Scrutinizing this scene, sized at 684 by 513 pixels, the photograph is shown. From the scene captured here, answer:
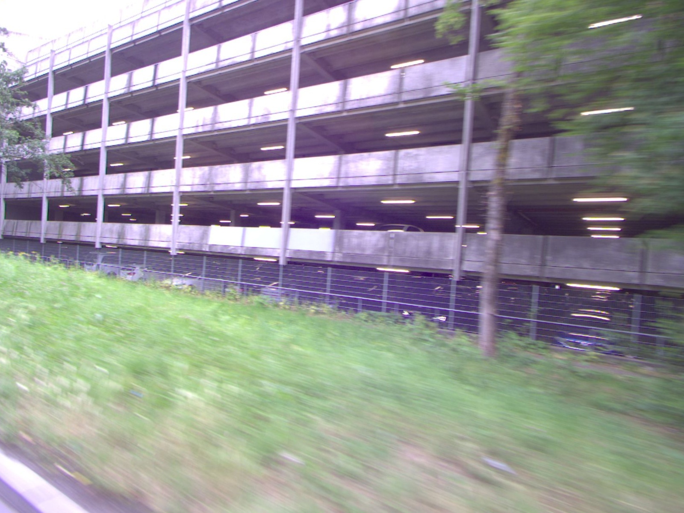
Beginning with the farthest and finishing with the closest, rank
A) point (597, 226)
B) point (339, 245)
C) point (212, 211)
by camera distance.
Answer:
1. point (212, 211)
2. point (597, 226)
3. point (339, 245)

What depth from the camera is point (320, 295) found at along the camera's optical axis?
1703cm

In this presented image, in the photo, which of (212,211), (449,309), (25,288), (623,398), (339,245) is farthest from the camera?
(212,211)

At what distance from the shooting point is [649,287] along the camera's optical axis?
1136 centimetres

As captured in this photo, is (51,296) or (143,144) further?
(143,144)

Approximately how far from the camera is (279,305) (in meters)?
17.8

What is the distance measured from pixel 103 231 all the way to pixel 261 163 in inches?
525

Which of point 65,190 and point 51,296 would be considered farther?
point 65,190

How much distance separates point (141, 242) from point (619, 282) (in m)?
22.3

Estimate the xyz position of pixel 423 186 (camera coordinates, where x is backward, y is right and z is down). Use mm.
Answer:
(-14896, 2850, -2354)

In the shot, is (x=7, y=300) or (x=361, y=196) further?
(x=361, y=196)

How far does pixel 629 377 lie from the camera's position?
9530 mm

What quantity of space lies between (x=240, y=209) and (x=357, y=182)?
11.5m

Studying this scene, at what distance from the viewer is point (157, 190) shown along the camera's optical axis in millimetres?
22877

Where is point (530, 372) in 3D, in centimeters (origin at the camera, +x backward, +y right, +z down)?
(-878, 392, 233)

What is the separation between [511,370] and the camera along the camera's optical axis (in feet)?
26.7

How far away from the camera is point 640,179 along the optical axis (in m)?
4.21

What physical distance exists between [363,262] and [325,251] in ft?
6.02

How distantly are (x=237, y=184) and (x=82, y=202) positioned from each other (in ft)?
61.1

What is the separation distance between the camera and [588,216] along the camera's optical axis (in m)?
19.2

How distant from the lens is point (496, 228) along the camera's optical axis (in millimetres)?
9877

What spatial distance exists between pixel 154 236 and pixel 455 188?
53.9 feet

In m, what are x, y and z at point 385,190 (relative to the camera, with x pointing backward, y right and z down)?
(-16.26, 1.67, -2.44)
